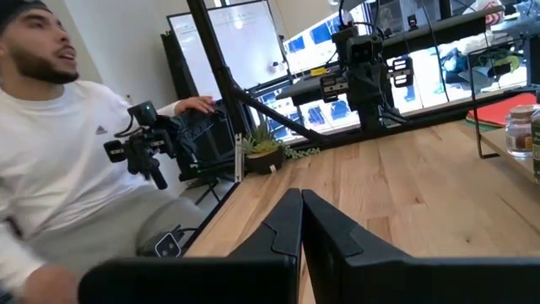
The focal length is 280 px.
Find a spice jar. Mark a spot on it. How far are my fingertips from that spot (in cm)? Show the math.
Where the fingertips would meet: at (301, 199), depth ≈ 10.9 cm
Spice jar: at (518, 118), depth ≈ 34.7 cm
Ahead = object depth - fingertip depth = 34.7 - 10.9 = 23.8 cm
Right of the fingertips ≈ 30.0 cm
Down from the fingertips ≈ -6.3 cm
Distance = sqrt(ahead^2 + right^2 + down^2) = sqrt(23.8^2 + 30.0^2 + (-6.3)^2) = 38.8 cm
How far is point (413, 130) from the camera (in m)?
0.688
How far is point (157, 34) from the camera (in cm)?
263.3
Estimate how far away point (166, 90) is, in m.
2.678
